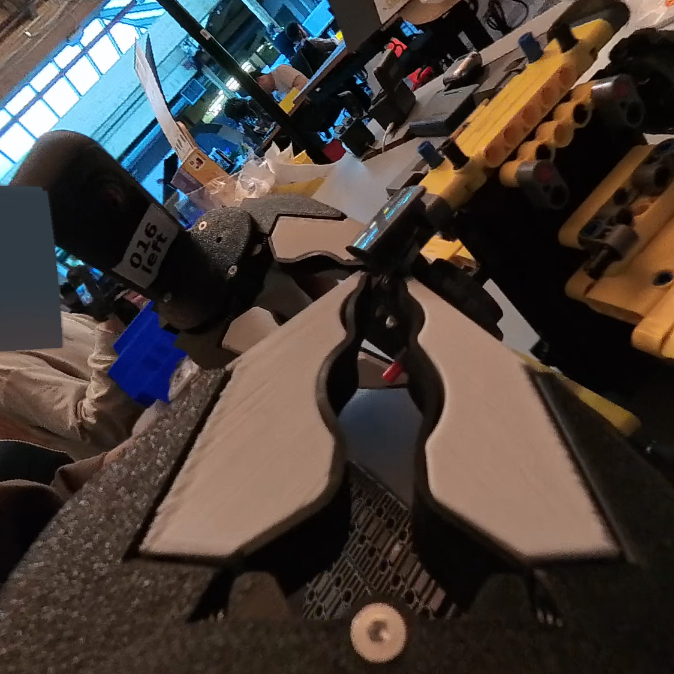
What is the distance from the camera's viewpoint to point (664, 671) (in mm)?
49

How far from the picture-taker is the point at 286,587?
73 millimetres

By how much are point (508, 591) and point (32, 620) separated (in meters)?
0.06

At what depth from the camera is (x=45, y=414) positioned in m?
1.16

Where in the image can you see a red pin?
(392, 370)

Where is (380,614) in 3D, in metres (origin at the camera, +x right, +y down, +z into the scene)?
(0.006, 0.032, 0.056)

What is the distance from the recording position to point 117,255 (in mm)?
241

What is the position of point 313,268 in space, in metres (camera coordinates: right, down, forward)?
(-0.009, -0.034, 0.240)

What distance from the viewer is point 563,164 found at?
0.14m

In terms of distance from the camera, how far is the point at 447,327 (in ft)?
0.35

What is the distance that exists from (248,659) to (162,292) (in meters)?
0.24

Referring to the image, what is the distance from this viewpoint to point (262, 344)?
106 millimetres

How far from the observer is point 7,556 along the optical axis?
37.5cm
